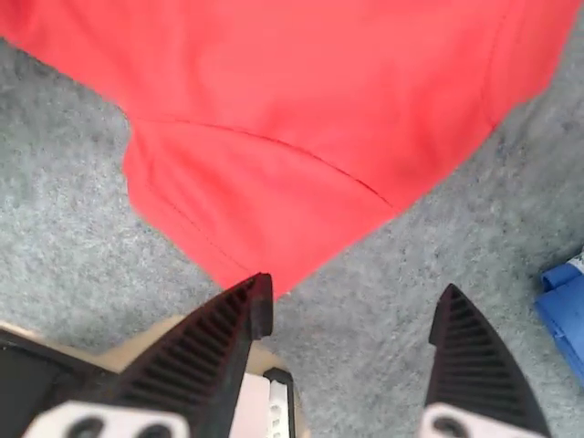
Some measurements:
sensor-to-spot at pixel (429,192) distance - 218 mm.
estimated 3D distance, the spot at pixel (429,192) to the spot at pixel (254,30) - 118 mm.
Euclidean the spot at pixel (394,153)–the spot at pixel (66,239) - 181 mm.
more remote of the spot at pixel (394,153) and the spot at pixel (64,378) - The spot at pixel (64,378).
